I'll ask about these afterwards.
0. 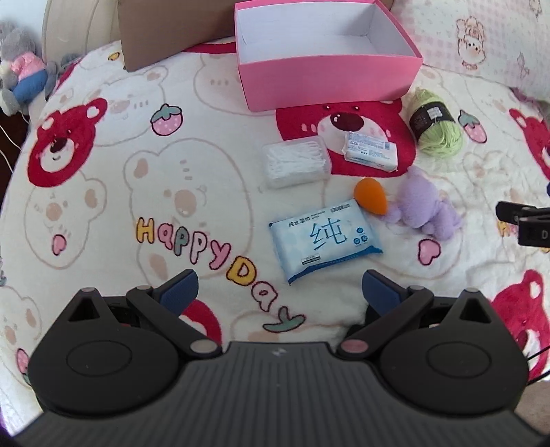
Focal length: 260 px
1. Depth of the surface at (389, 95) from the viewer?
382 millimeters
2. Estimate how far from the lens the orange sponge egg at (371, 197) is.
314 millimeters
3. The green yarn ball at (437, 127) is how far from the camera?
310 millimeters
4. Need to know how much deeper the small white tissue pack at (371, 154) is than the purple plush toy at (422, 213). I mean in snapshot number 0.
46 millimeters
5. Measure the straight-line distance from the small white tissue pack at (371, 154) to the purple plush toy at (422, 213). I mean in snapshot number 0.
110 millimeters
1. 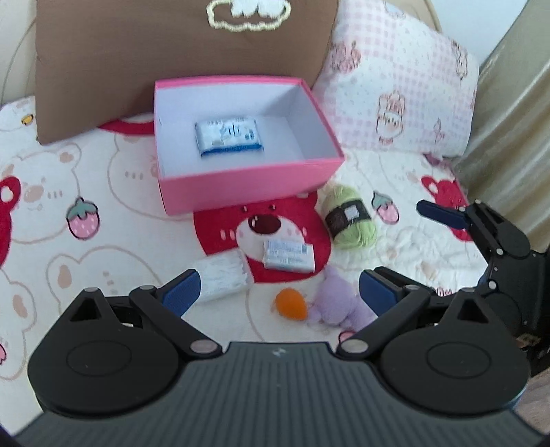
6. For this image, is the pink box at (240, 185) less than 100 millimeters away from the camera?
no
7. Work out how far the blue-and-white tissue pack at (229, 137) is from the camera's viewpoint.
452 millimeters
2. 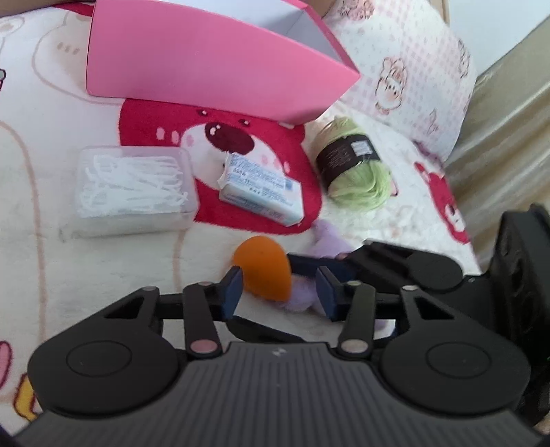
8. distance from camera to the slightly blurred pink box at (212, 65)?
202 millimeters
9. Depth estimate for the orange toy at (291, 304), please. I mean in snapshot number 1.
344 millimeters
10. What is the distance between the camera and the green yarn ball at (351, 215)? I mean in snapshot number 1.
405 millimeters
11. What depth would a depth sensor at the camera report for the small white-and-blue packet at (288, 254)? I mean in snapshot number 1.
390 millimeters
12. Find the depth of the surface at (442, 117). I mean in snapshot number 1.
611 millimeters
